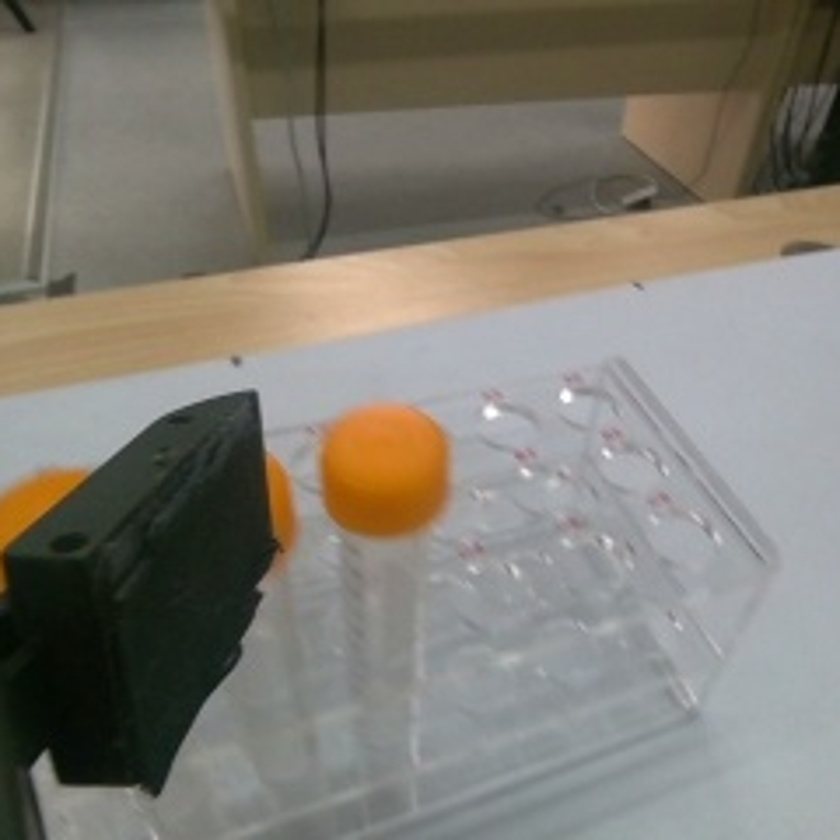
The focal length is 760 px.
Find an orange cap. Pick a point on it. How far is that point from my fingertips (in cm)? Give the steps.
Where the fingertips would meet: pixel (564, 470), depth ≈ 11.4 cm
Orange cap: pixel (383, 456), depth ≈ 11.9 cm
Forward = object depth - fingertip depth = 11.9 - 11.4 = 0.5 cm
Right of the fingertips ≈ -2.8 cm
Down from the fingertips ≈ -0.2 cm
Straight-line distance = sqrt(forward^2 + right^2 + down^2) = sqrt(0.5^2 + (-2.8)^2 + (-0.2)^2) = 2.9 cm
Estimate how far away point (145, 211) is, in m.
1.784
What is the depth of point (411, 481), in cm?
11.8
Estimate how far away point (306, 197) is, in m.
1.678
